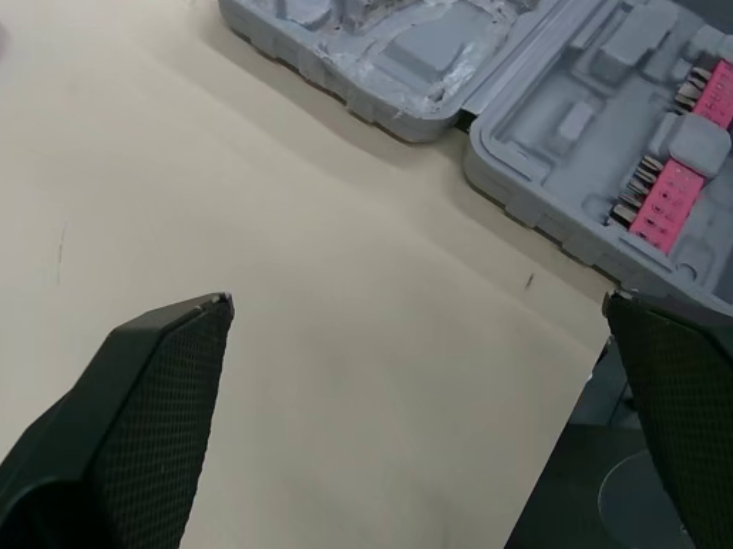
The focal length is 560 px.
Prompt: Could you estimate how far the point at x=328, y=34 is from the camera?
Response: 0.23 metres.

Prompt: What depth would a depth sensor at the camera report for the point at x=453, y=367?
Response: 0.18 metres.

Prompt: What distance is the point at x=66, y=121 from the camera at?
Response: 0.21 metres.

Prompt: Tell me the distance from the camera to the point at x=382, y=115.
Response: 0.22 metres.

Prompt: What's the camera's distance to the point at x=326, y=43?
Response: 0.23 metres.

